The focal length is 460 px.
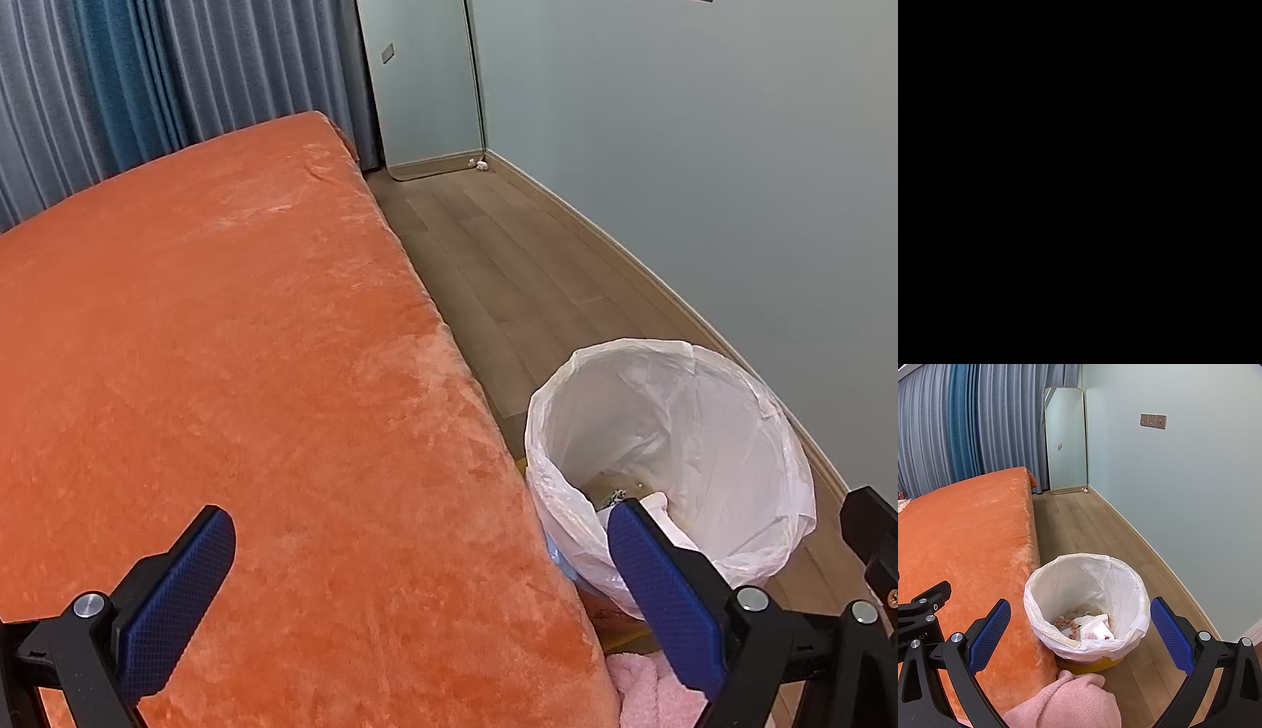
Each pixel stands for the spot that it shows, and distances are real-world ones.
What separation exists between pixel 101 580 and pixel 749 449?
0.607 m

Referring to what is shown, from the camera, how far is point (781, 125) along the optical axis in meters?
0.661

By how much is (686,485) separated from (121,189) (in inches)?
59.43

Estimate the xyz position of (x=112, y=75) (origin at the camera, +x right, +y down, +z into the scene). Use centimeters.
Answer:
(-134.2, -120.0, 123.9)

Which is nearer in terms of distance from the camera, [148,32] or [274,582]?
[274,582]

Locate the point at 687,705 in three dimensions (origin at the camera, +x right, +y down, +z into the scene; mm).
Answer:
(158, 216, 207)

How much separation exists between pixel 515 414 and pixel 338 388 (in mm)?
627

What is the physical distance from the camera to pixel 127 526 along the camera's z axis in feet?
1.077

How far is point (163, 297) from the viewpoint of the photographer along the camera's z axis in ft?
1.923

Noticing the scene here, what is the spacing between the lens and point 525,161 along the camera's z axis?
1.744 meters

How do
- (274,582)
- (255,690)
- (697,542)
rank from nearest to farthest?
(255,690) < (274,582) < (697,542)

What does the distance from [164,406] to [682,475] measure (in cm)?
57.5

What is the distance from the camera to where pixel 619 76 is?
1.055m

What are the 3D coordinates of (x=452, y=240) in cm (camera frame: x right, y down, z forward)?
(1.5, -42.2, 154.9)

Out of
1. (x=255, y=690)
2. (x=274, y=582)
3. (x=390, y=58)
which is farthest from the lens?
(x=390, y=58)

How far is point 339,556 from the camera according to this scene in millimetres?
309

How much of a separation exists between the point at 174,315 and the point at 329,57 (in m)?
1.592

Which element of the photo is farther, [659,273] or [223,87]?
[223,87]

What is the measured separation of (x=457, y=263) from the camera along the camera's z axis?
4.713 ft

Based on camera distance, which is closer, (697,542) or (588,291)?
(697,542)

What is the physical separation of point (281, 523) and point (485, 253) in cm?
126.7

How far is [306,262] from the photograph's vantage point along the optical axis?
0.610 m

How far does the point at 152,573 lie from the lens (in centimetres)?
6.8
